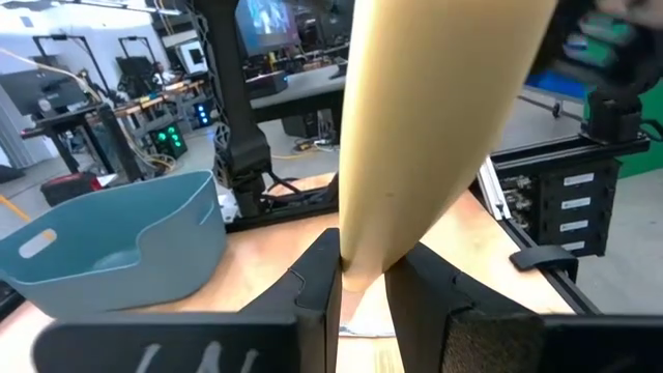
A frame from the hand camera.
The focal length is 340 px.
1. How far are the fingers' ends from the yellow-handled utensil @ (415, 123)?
About 0.064m.
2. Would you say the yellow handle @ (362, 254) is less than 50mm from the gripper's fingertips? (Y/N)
Y.
